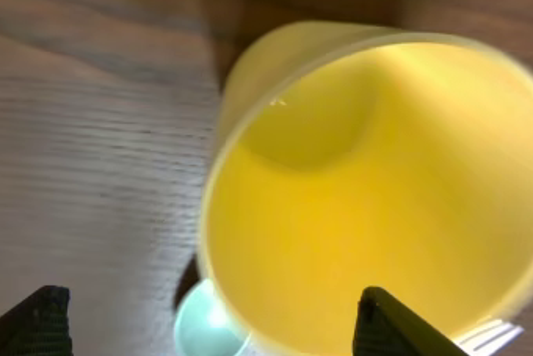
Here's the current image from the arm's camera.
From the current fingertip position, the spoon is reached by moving 0cm to the right, 10cm down and 8cm forward.
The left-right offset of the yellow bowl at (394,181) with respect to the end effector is 6cm to the right.
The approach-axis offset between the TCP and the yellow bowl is 6cm.
